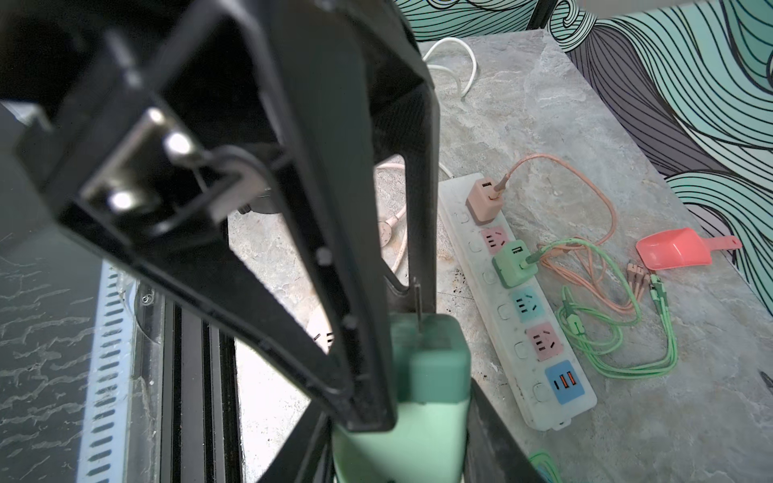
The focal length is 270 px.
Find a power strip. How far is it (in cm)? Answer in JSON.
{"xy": [551, 388], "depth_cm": 29.5}
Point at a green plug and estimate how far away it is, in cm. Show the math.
Pixel: (513, 270)
Opposite edges: (497, 272), (529, 255)
Apparent size = sqrt((529 - 497)^2 + (272 - 255)^2) = 36 px
Physical size: about 4.2 cm
Distance from the camera = focal length * physical size / apparent size = 270 * 4.2 / 36 = 31.5 cm
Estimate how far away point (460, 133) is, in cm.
47.7
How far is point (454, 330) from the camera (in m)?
0.084
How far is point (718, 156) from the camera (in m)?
0.428
